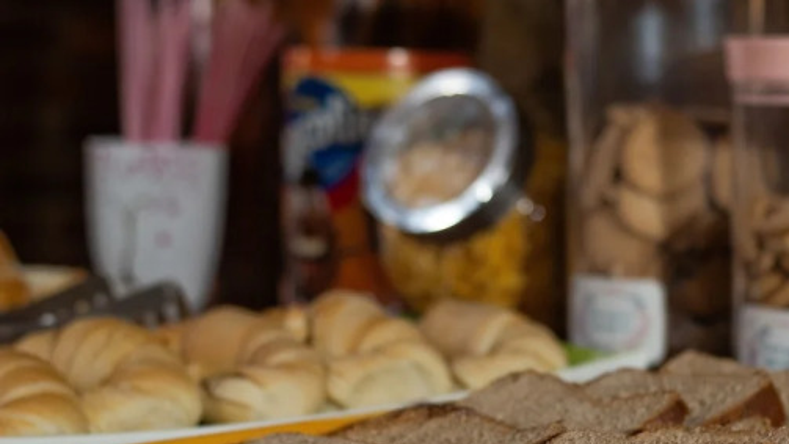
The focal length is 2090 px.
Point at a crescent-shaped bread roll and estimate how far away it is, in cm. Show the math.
Location: (119, 375)
Endpoints: (32, 334), (199, 416)
Size in pixels = √((199 - 32)² + (416 - 334)²) = 186 px
Real size ≈ 7.6 cm
Distance = focal length × real size / size in pixels = 2090 × 7.6 / 186 = 85.4 cm
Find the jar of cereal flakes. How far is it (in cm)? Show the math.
Location: (460, 198)
Endpoints: (425, 79), (498, 305)
Size in pixels = √((498 - 425)² + (305 - 79)²) = 237 px
Real size ≈ 12.0 cm
Distance = focal length × real size / size in pixels = 2090 × 12.0 / 237 = 105.8 cm
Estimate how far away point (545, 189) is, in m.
1.055
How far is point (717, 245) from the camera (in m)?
0.965
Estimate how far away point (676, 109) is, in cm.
96.6
